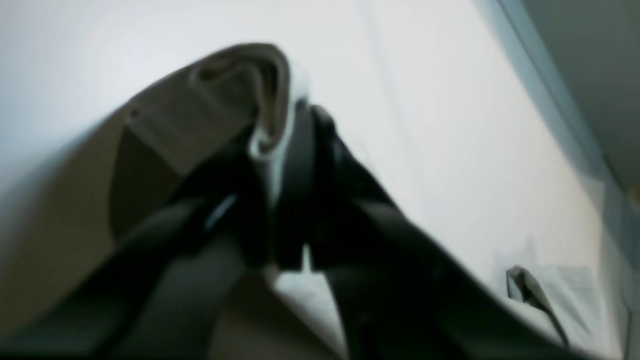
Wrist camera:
**Question:** in the picture how much farther away the spot at pixel (548, 87) is than the spot at pixel (492, 218)
[cm] Format: JSON
**Answer:** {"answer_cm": 17.6}

**Question:** How far does the camera sit from the spot at pixel (116, 118) in cm? Format: JSON
**Answer:** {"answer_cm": 20.3}

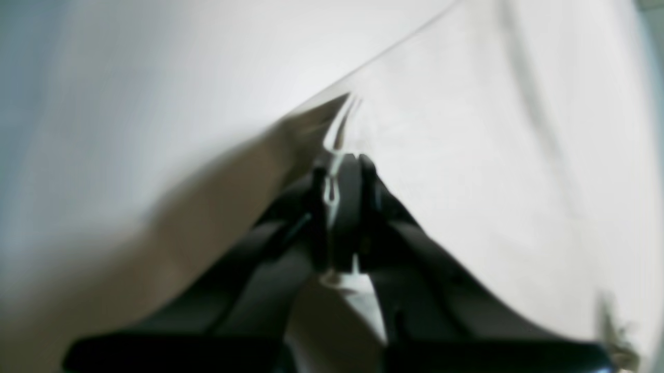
**Question:** in the picture how much farther away the spot at pixel (220, 20) is than the spot at pixel (15, 130)
[cm] Format: JSON
**Answer:** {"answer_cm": 4.0}

**Question:** How far does the camera sit from the spot at pixel (82, 313) in cm? Format: JSON
**Answer:** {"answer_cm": 14.7}

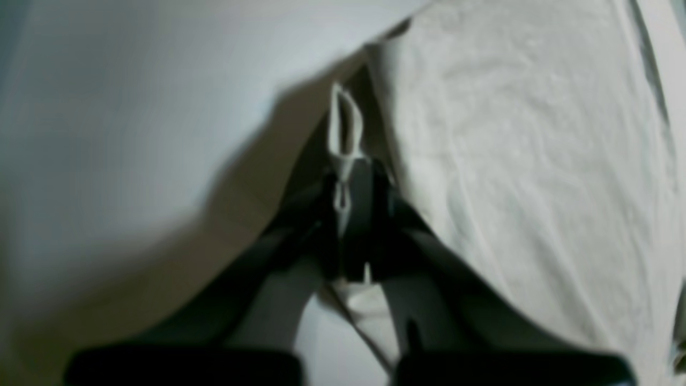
**Question:** How far does the camera sit from the spot at pixel (16, 45) in cm? Format: JSON
**Answer:** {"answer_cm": 13.1}

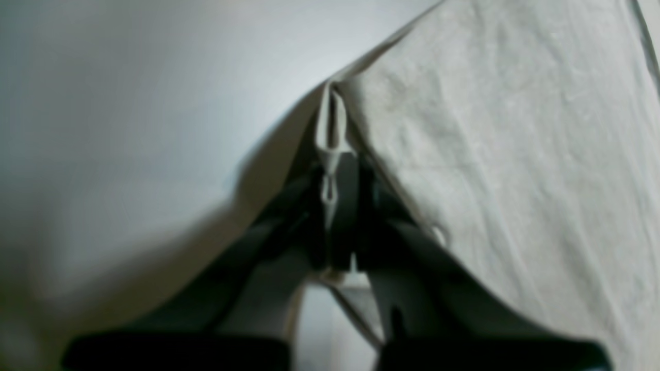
**Question:** How far does the camera sit from the spot at pixel (269, 141) in cm? Format: JSON
**Answer:** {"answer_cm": 13.6}

